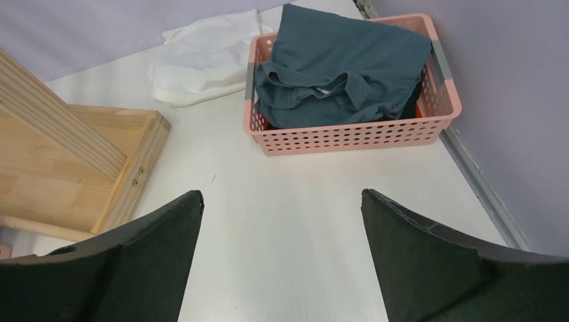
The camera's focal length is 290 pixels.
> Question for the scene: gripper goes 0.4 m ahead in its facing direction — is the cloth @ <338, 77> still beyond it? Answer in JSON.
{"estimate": false}
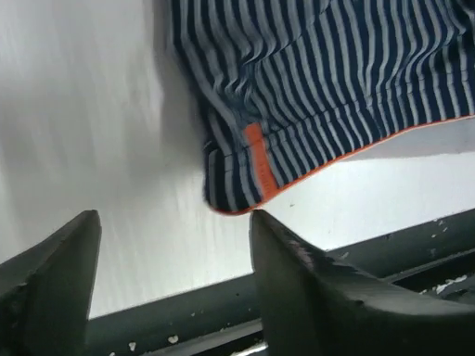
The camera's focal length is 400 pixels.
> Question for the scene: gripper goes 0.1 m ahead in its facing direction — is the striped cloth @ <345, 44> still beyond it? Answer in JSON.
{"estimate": false}
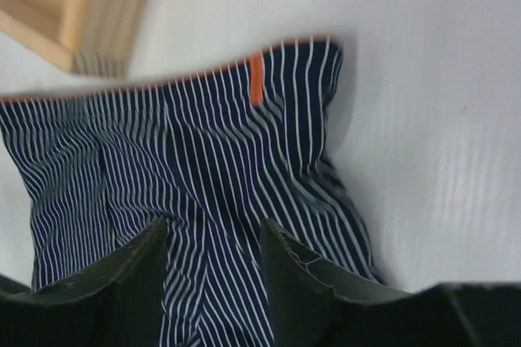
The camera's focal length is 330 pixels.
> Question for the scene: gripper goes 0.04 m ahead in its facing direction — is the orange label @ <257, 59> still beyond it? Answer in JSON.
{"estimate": true}
